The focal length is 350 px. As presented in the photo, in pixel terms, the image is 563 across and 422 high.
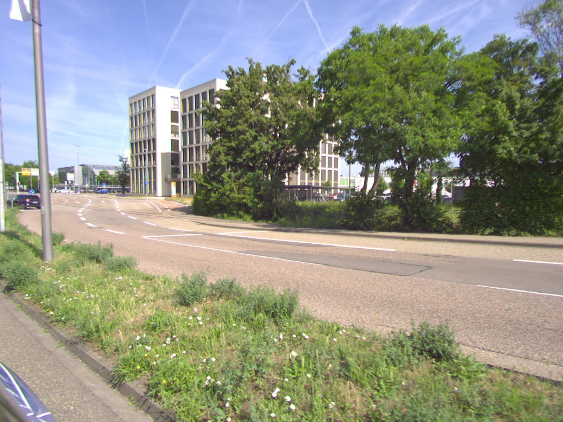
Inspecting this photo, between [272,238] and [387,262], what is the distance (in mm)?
7745

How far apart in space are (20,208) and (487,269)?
41708mm

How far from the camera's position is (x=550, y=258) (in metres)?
8.74

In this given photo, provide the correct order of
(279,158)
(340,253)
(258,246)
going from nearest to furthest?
(340,253), (258,246), (279,158)

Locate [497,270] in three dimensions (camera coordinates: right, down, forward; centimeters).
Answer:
(443, 119, 706)

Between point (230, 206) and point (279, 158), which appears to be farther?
point (279, 158)

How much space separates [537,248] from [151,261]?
11417 mm

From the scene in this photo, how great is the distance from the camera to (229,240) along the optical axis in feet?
48.9

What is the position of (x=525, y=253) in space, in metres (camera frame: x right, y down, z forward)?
(6.87, 1.16, 9.65)

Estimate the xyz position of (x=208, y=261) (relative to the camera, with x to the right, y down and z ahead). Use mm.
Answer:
(-1877, 1256, 9109)

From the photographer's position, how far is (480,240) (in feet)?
40.7

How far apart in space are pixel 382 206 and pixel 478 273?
474 inches

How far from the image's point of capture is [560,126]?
12.8 metres

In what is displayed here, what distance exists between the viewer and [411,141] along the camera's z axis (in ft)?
46.9

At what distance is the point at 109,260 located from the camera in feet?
24.6

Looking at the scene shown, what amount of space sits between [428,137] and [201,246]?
10350 mm

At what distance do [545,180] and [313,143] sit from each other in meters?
16.9

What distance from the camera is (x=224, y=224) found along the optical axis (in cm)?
2586

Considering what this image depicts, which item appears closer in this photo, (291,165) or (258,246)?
(258,246)

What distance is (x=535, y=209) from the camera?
45.0ft

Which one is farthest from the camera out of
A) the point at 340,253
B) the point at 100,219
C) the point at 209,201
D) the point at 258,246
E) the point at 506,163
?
the point at 209,201

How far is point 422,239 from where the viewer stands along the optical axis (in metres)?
13.7

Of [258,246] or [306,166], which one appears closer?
[258,246]
